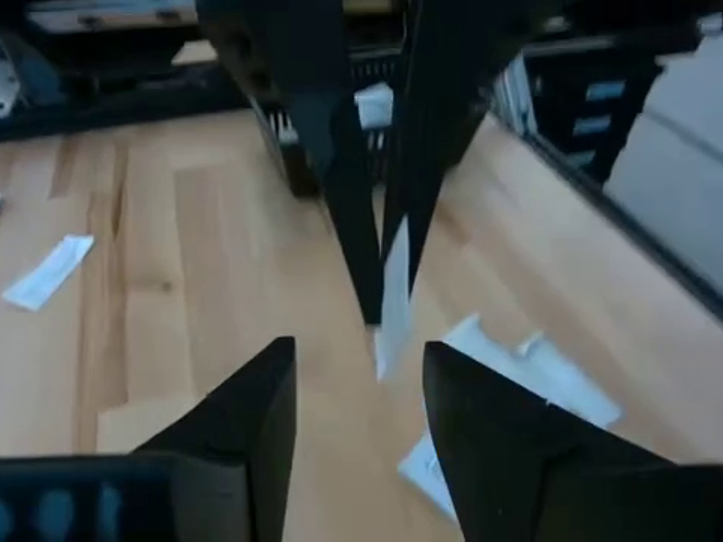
### In this image, which is closer: the point at column 478, row 490 or the point at column 541, row 347?
point at column 478, row 490

### Kindly provide the distance between the point at column 478, row 490 and the point at column 687, row 115. (in m) Leave out the unit.
2.574

### Depth of the point at column 112, row 24 from the viewer in m? Leave out the unit.
0.119

### The point at column 246, row 497 — depth in m? Leave out the unit.
0.059

### camera to the point at column 687, row 115 distance pls
(in m) Leave out the unit.
2.161

### Kindly provide the distance between the point at column 112, row 24 and the point at column 512, row 170. (in m) Leave out the unit.
0.305

